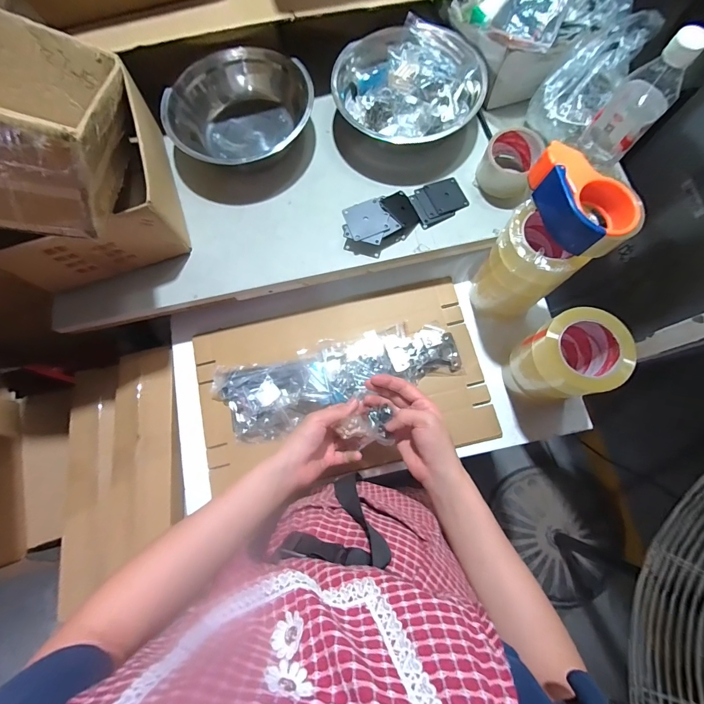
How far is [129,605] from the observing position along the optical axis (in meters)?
0.32

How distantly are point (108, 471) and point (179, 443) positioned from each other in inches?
5.68

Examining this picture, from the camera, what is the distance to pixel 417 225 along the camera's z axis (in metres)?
0.58

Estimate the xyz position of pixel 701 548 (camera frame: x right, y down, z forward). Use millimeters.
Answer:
(503, 283, 490)

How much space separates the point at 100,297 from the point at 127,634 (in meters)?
0.48

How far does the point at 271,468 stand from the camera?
16.09 inches

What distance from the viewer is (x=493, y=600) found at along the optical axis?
0.37 m

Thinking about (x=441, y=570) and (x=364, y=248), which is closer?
(x=441, y=570)

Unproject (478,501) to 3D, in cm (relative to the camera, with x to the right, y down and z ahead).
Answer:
(14.7, 17.5, 39.7)

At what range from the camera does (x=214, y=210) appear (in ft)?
1.87

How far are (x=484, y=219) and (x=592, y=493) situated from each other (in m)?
1.10

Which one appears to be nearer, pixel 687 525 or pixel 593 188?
pixel 593 188

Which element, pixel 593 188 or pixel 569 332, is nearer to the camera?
pixel 593 188

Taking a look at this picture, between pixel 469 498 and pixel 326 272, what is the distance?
39.7 centimetres

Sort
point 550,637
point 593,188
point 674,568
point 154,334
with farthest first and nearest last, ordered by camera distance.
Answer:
point 154,334
point 674,568
point 593,188
point 550,637

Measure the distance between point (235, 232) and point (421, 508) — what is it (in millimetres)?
513

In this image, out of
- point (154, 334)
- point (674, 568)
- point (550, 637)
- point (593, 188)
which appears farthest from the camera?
point (154, 334)

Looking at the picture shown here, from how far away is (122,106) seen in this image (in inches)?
19.67

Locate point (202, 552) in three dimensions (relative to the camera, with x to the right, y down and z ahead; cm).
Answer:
(-16.0, 21.6, 36.6)

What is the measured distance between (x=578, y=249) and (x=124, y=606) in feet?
2.05

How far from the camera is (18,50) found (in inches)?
19.05

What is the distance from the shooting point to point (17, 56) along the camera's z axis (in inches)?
19.23

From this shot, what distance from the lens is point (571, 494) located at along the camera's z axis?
117.3cm
